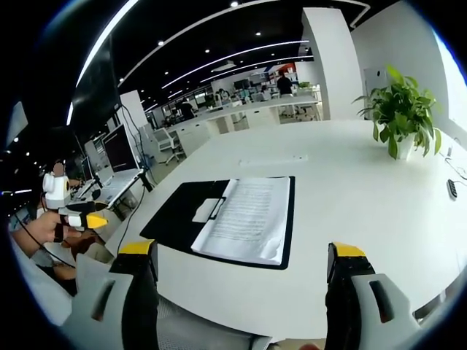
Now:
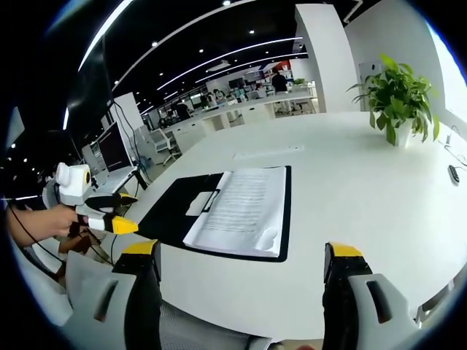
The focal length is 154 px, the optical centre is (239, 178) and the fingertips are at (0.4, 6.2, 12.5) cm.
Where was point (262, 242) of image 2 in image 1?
[267, 252]
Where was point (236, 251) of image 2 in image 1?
[242, 259]
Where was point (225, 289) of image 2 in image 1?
[232, 293]
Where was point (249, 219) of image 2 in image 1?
[254, 229]
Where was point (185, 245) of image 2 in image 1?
[193, 251]
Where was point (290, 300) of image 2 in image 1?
[291, 303]
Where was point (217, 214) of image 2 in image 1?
[224, 222]
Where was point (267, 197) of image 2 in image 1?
[271, 208]
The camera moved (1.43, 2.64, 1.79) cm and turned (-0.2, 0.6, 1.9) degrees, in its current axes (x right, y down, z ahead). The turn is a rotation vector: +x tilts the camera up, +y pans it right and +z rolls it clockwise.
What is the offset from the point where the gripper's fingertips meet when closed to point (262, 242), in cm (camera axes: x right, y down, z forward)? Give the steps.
Match in image 1: (267, 252)
Lens distortion: small
With the camera's turn undone = (267, 252) rotated by (0.2, -0.6, -1.9) degrees = (268, 250)
Parallax in y = 250 - 242 = 8 px, too small to triangulate
Depth ≈ 26.4 cm
Right of the camera ≈ 4.2 cm
Down from the camera ≈ 11.8 cm
From the fingertips = (right, down, depth) - fingertips = (4.2, 11.8, 26.4) - (0.4, 6.2, 12.5) = (3.8, 5.6, 13.9) cm
Between the fingers? no
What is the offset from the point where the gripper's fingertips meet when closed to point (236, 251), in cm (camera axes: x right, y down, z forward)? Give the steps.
Match in image 1: (242, 259)
Lens distortion: small
With the camera's turn undone = (242, 259) rotated by (0.2, -0.6, -1.9) degrees = (243, 258)
Parallax in x = 243 - 236 = 7 px, too small to triangulate
Depth ≈ 27.1 cm
Right of the camera ≈ -0.6 cm
Down from the camera ≈ 14.1 cm
From the fingertips = (right, down, depth) - fingertips = (-0.6, 14.1, 27.1) - (0.4, 6.2, 12.5) = (-1.0, 7.9, 14.6) cm
Between the fingers? no
